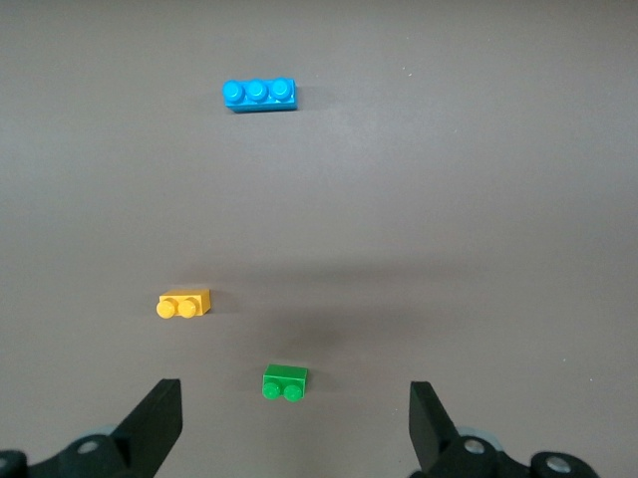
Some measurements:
The straight-line distance between the gripper tips and the yellow block is 16.8 inches.
The gap between the jaw tips and the green brick is about 17.0 inches.
